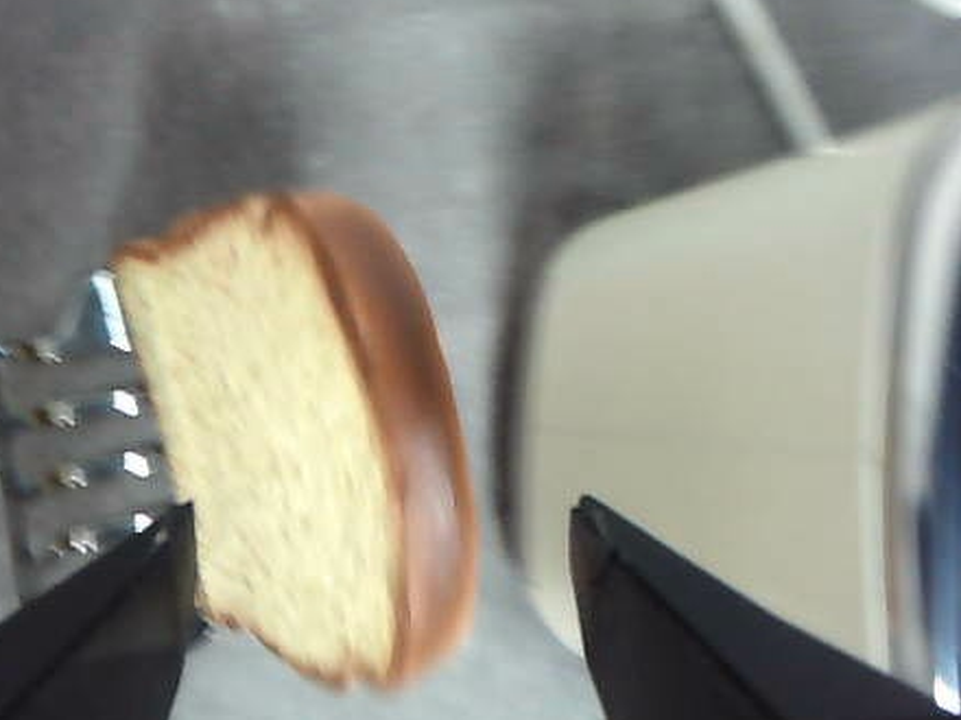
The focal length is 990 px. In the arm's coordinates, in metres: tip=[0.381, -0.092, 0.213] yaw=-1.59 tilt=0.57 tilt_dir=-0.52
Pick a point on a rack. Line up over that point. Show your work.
Rack: at (66, 452)
Going straight down, the gripper lands at: (266, 529)
Gap right in the picture ≈ -0.042 m
Gap up in the picture ≈ 0.018 m
Picture right, in the arm's axes = (cos(yaw), sin(yaw)) = (cos(-1.59), sin(-1.59)) = (-0.019, -1.000)
Picture up, in the arm's axes = (-sin(yaw), cos(yaw)) = (1.000, -0.019)
Move = gap right * picture right + gap up * picture up = -0.042 * (-0.019, -1.000) + 0.018 * (1.000, -0.019) = (0.019, 0.042) m
Goal = tip + move = (0.381, -0.092) + (0.019, 0.042) = (0.400, -0.050) m
Distance to move = sqrt(0.019^2 + 0.042^2) = 0.046 m
Lined up already (within 0.02 m)? 0.046 >= 0.02, so no
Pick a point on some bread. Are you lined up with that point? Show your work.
Bread: at (304, 444)
Going straight down, the gripper lands at: (266, 529)
Gap right in the picture ≈ 0.005 m
Gap up in the picture ≈ 0.017 m
Picture right, in the arm's axes = (cos(yaw), sin(yaw)) = (cos(-1.59), sin(-1.59)) = (-0.019, -1.000)
Picture up, in the arm's axes = (-sin(yaw), cos(yaw)) = (1.000, -0.019)
Move = gap right * picture right + gap up * picture up = 0.005 * (-0.019, -1.000) + 0.017 * (1.000, -0.019) = (0.017, -0.005) m
Goal = tip + move = (0.381, -0.092) + (0.017, -0.005) = (0.398, -0.097) m
Distance to move = sqrt(0.017^2 + (-0.005)^2) = 0.018 m
Lined up (within 0.02 m)? 0.018 < 0.02, so yes
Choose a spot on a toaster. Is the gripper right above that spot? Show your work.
Toaster: at (765, 444)
Going straight down, the gripper lands at: (266, 529)
Gap right in the picture ≈ 0.098 m
Gap up in the picture ≈ 0.017 m
Picture right, in the arm's axes = (cos(yaw), sin(yaw)) = (cos(-1.59), sin(-1.59)) = (-0.019, -1.000)
Picture up, in the arm's axes = (-sin(yaw), cos(yaw)) = (1.000, -0.019)
Move = gap right * picture right + gap up * picture up = 0.098 * (-0.019, -1.000) + 0.017 * (1.000, -0.019) = (0.015, -0.098) m
Goal = tip + move = (0.381, -0.092) + (0.015, -0.098) = (0.396, -0.190) m
Distance to move = sqrt(0.015^2 + (-0.098)^2) = 0.099 m
Lined up (within 0.02 m)? 0.099 >= 0.02, so no
